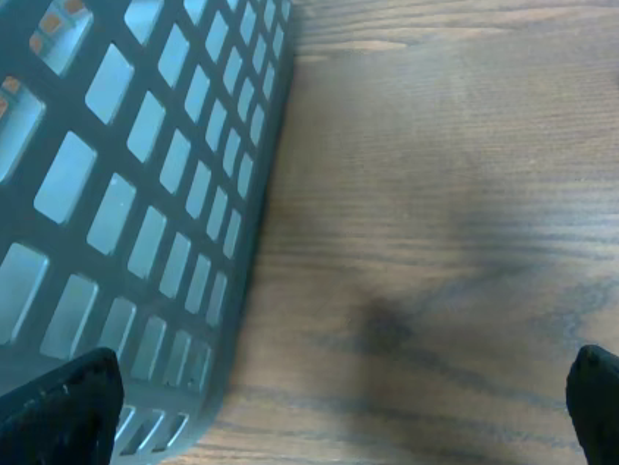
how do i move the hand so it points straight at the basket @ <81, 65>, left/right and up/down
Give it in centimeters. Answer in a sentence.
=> In the wrist camera view, aligning the jaws with the basket @ <81, 65> takes a move of 7.5 cm to the left and 4.8 cm up.
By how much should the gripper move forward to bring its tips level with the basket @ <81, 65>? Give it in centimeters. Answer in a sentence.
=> In the gripper's forward direction, the gap from the tips to the basket @ <81, 65> measures 7.0 cm.
